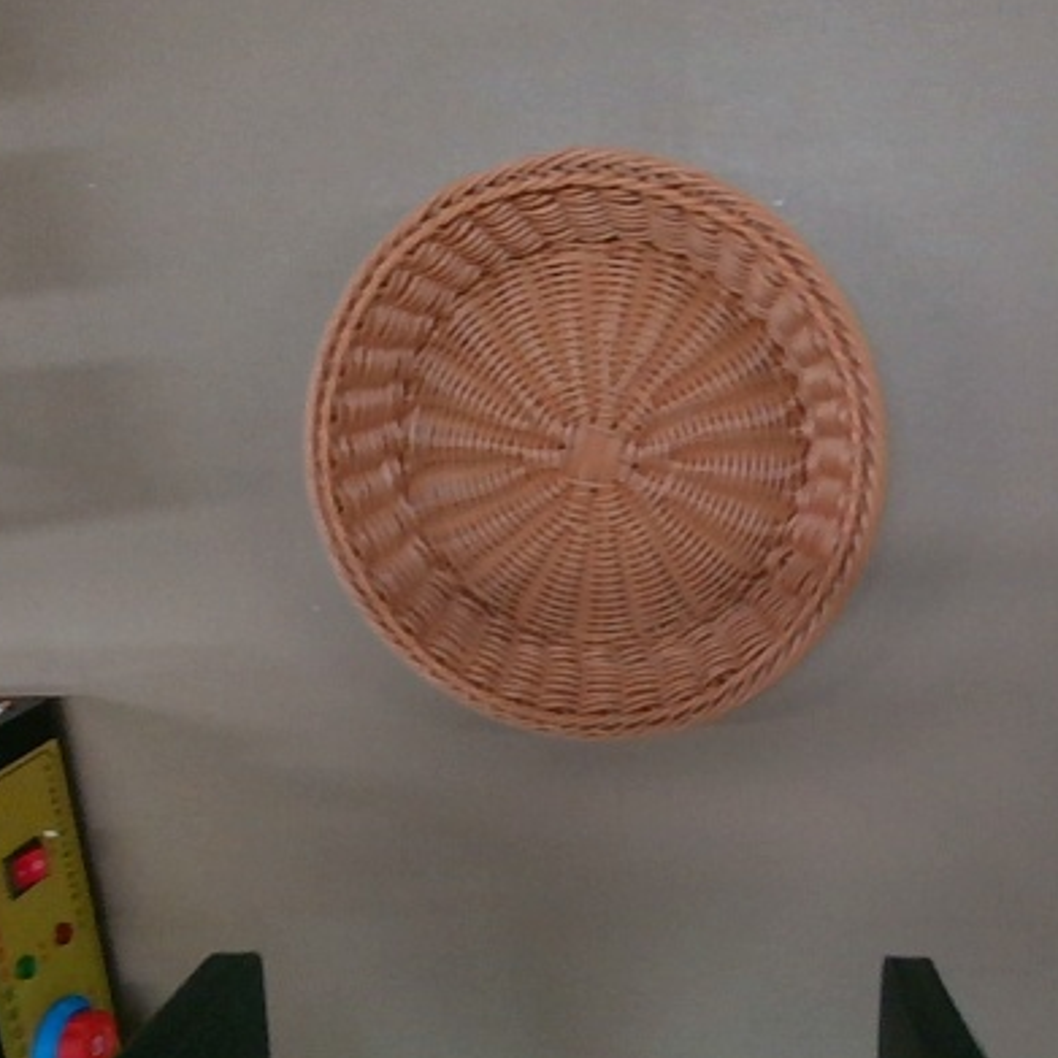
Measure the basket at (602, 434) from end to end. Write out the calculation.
Physical size ≈ 28.8 cm
Opposite edges: (390, 237), (803, 650)
Apparent size = √((803 − 390)² + (650 − 237)²) = 584 px
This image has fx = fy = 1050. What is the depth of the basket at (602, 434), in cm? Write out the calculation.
Distance from the camera = focal length × physical size / apparent size = 1050 × 28.8 / 584 = 51.8 cm
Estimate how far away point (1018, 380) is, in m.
0.555
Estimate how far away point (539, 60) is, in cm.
52.9
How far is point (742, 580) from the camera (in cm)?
57.8
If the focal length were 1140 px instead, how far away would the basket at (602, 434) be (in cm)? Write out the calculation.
Distance from the camera = focal length × physical size / apparent size = 1140 × 28.8 / 584 = 56.2 cm
